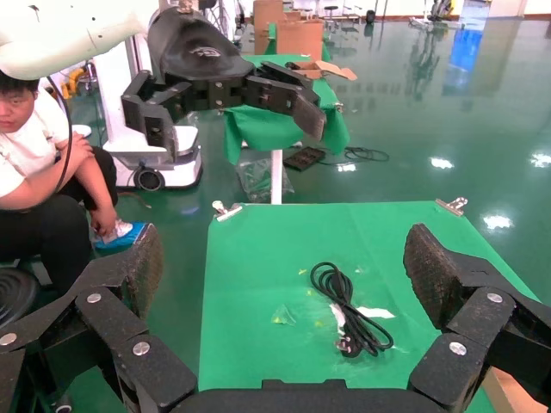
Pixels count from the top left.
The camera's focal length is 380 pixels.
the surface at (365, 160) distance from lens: 2.61 meters
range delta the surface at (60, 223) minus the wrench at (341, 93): No wrench visible
